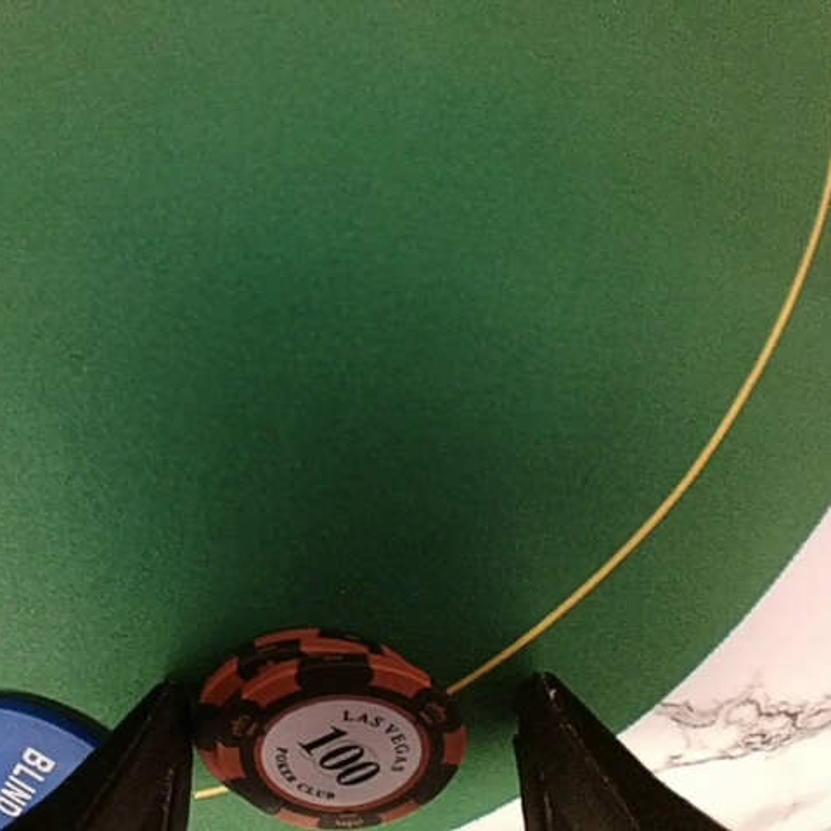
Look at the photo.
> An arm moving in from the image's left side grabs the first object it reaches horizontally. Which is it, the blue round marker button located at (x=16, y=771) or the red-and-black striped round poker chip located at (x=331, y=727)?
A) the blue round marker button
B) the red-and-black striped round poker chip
A
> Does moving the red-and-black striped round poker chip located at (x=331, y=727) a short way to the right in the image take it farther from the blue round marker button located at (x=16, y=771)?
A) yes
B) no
A
